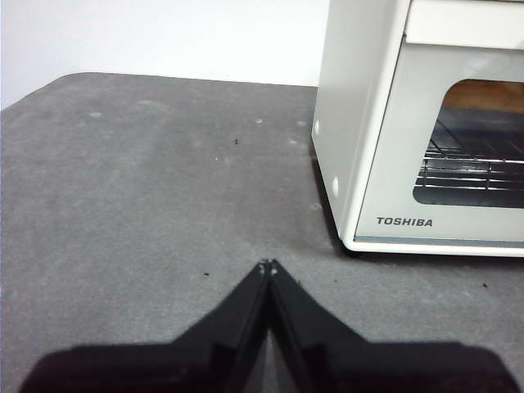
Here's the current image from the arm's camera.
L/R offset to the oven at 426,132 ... right: 9.6 cm
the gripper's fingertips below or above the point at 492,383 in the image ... above
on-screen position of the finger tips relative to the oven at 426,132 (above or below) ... below
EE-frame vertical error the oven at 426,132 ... up: 2.8 cm
